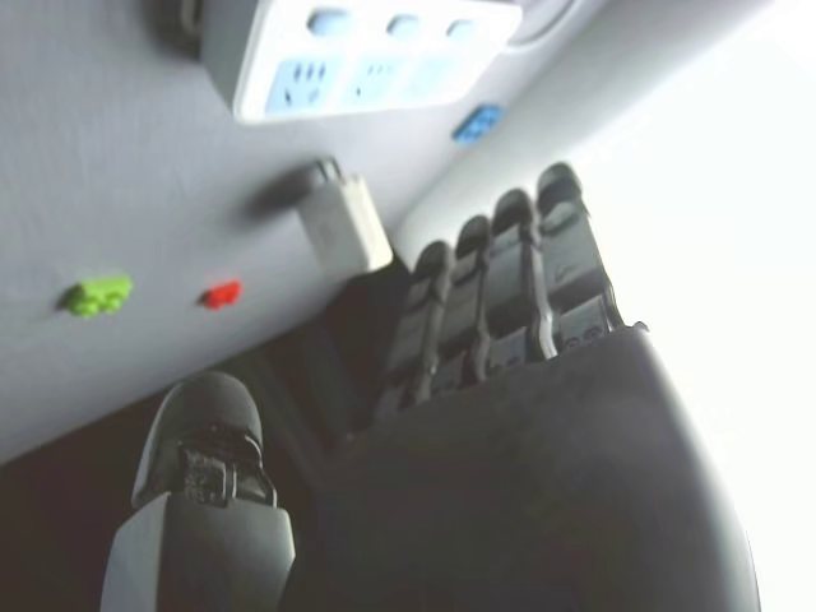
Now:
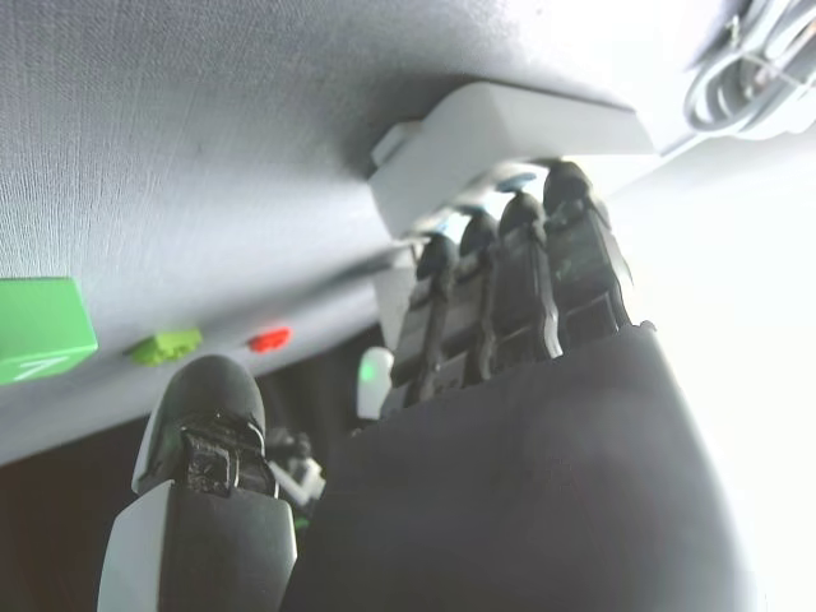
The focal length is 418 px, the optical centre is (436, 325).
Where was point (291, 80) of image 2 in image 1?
out of view
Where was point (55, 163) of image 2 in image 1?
out of view
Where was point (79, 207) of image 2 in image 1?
out of view
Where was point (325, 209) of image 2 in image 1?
[177, 109]
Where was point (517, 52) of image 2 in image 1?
out of view
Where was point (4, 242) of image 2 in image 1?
out of view
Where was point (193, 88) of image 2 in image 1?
out of view
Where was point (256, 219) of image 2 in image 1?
[103, 122]
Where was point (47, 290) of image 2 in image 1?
out of view
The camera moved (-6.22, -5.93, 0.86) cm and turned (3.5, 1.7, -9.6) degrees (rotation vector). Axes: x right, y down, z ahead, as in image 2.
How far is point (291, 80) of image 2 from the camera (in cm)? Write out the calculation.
Match in image 1: out of view, so can't triangulate
Depth ≈ 11.1 cm
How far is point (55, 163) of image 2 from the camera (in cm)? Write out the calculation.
Match in image 1: out of view, so can't triangulate
Depth ≈ 10.2 cm
